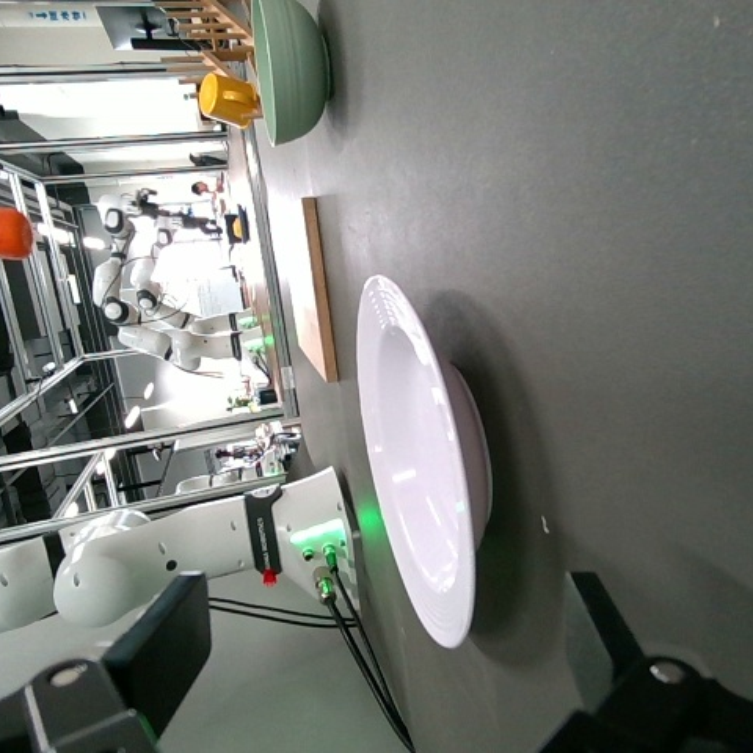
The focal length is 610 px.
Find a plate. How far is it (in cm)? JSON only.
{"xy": [427, 446], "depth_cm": 39.8}
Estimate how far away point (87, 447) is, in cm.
207.4
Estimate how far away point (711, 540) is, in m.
0.171
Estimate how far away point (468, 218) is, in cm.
30.0
